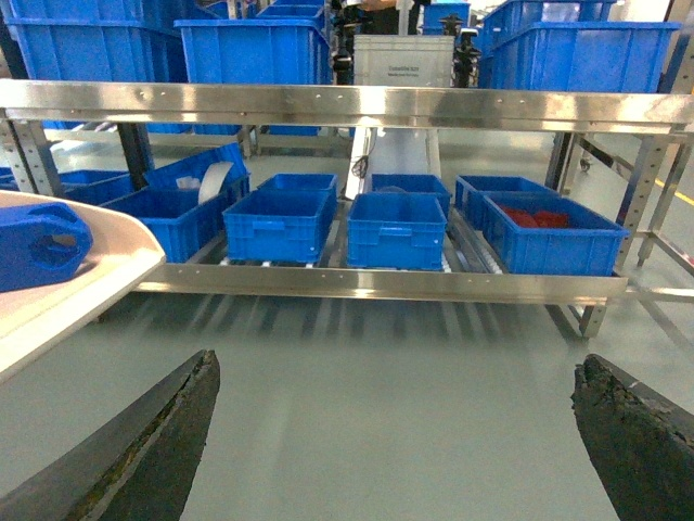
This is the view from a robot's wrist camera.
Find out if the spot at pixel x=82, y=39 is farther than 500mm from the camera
yes

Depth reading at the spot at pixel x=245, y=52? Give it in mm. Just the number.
1110

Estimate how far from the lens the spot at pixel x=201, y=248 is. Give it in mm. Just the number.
1573

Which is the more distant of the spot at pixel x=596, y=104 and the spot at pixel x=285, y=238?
spot at pixel x=285, y=238

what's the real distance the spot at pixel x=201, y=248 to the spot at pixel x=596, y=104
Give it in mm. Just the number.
1310

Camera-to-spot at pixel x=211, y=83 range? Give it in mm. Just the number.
1148

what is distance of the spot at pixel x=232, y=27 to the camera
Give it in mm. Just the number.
1078

